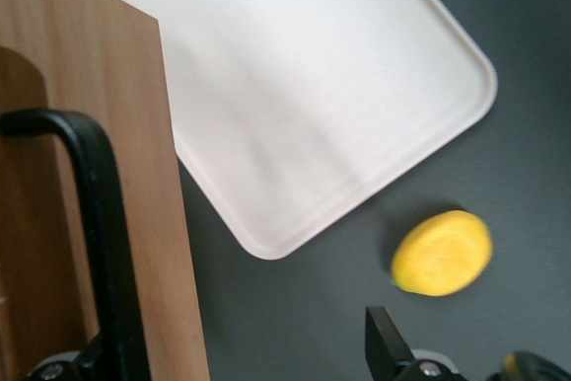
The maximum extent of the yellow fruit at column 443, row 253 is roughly 8.5 centimeters.
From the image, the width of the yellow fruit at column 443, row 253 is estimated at 6.0 centimeters.
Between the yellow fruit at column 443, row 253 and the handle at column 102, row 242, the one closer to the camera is the handle.
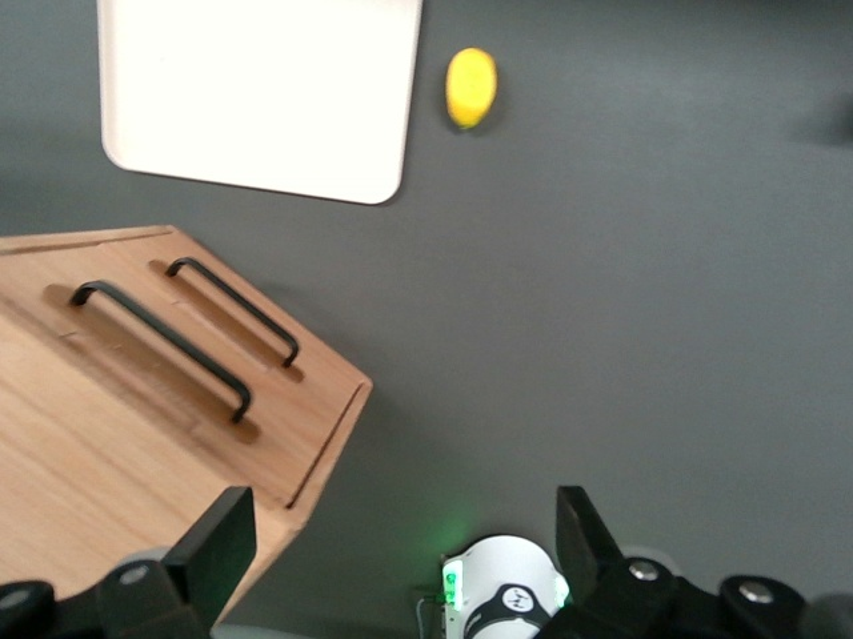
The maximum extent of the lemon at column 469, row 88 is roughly 8.7 centimeters.
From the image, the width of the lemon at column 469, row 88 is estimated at 5.9 centimeters.
